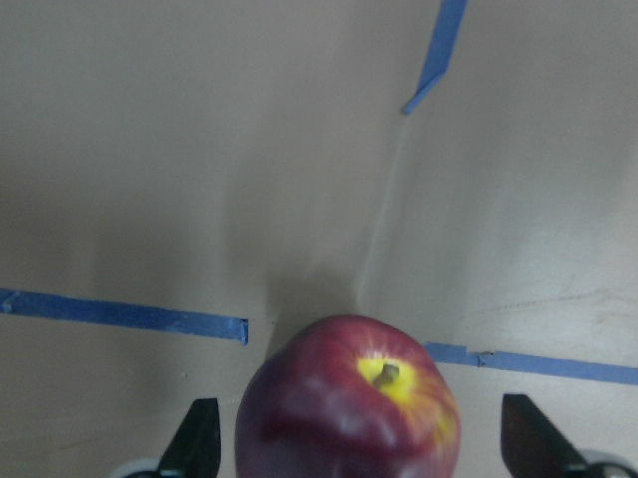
* **the red apple at [353, 402] separation from fingertips:** 0.6 cm
